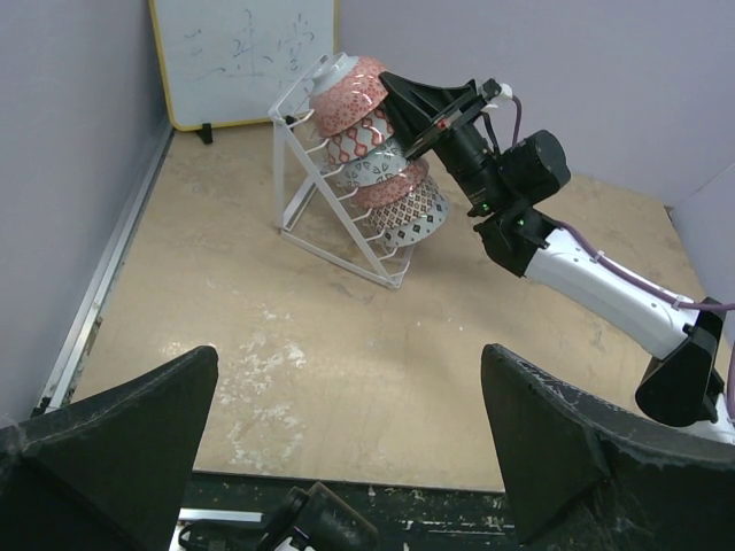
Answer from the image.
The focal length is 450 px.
Query: How far does the camera sit from the whiteboard?
Result: 69.0 centimeters
Query: Can you tell how far the point at (x=307, y=358) is from the camera?
Result: 58.2 centimeters
Query: please estimate depth for the point at (x=694, y=207)
Result: 109.8 centimeters
